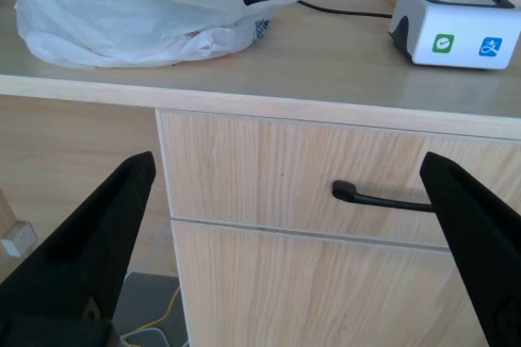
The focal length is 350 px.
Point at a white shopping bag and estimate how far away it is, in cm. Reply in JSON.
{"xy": [93, 21], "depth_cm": 27.9}
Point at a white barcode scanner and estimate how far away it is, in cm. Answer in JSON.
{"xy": [455, 28], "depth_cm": 31.9}
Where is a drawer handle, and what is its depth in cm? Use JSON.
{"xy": [344, 191], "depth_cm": 32.2}
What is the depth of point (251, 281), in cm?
43.8
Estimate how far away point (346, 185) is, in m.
0.325
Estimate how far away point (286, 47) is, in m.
0.359
